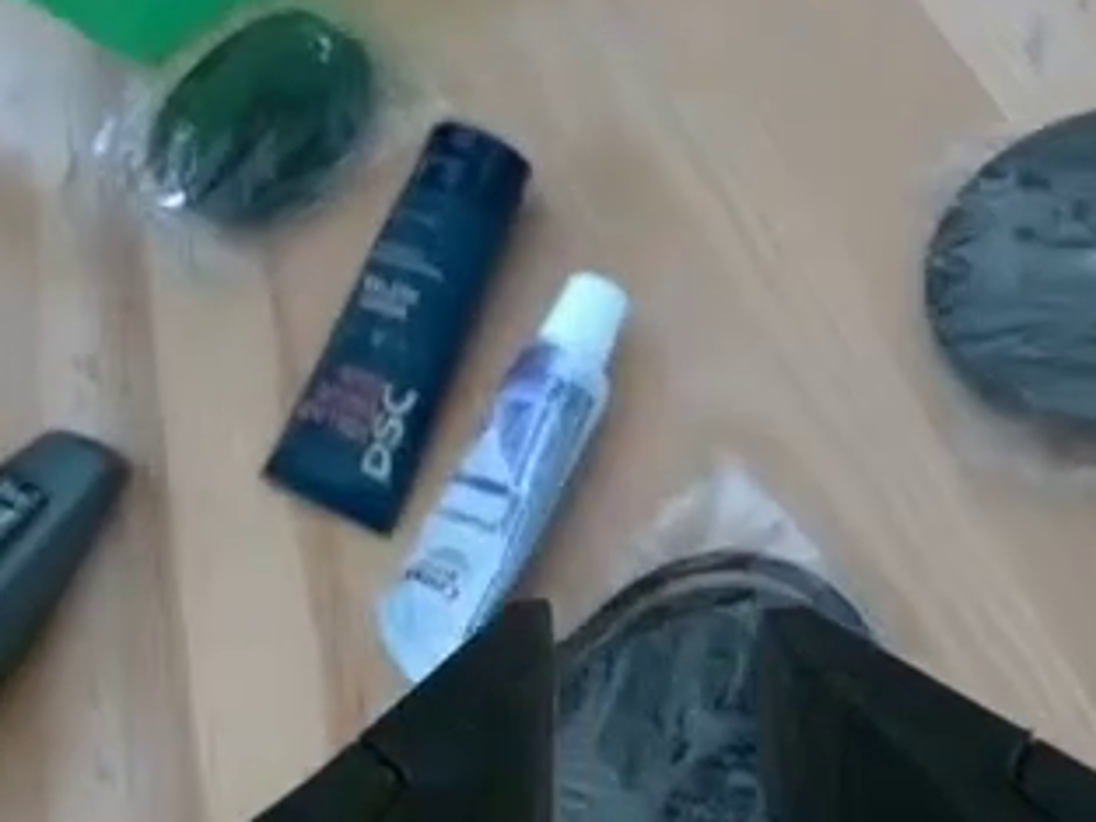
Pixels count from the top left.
A puck slides from the dark blue tube near [358, 431] horizontally toward the right border of the image. Will it go over the image's central vertical line? yes
Cutting the print down the middle and keeping only the left piece, would you still have most of the dark blue tube near [358, 431]? yes
